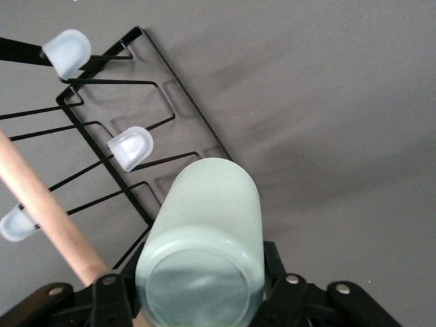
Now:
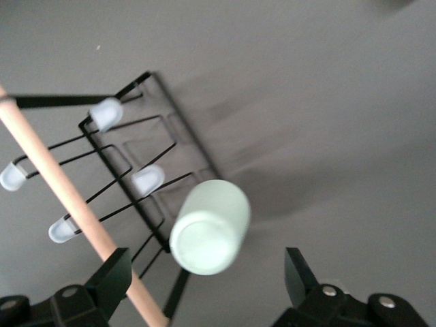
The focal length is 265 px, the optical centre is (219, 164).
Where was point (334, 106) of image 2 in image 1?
[372, 65]
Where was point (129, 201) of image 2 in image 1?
[119, 188]
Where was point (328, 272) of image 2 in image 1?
[361, 272]
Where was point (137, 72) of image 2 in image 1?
[125, 30]
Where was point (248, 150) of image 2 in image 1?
[264, 123]
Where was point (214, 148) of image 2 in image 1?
[222, 123]
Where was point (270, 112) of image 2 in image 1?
[290, 74]
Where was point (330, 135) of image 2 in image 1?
[366, 102]
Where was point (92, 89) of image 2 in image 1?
hidden
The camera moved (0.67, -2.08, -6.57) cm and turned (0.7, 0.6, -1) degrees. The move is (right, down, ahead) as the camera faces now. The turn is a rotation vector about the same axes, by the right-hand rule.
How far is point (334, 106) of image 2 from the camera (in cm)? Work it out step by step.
Same point in image 1: (372, 65)
Lens distortion: small
With the camera's turn undone = (372, 65) rotated by (-0.7, -0.6, 1) degrees = (369, 72)
Shift in x = 369 - 334 = 35 px
Pixels from centre = 369 - 219 = 150 px
Depth = (focal length * move right - pixels from centre * move ahead) / shift = (265 * 0.67 - 150 * (-6.57)) / 35 = (177.55 - (-985.5)) / 35 = 1163.05 / 35 = 33.2 cm
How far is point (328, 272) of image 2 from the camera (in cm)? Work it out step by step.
Same point in image 1: (361, 272)
Lens distortion: small
With the camera's turn undone = (361, 272) rotated by (-0.7, -0.6, 1) degrees = (356, 278)
Shift in x = 356 - 328 = 28 px
Pixels from centre = 356 - 219 = 137 px
Depth = (focal length * move right - pixels from centre * move ahead) / shift = (265 * 0.67 - 137 * (-6.57)) / 28 = (177.55 - (-900.09)) / 28 = 1077.64 / 28 = 38.5 cm
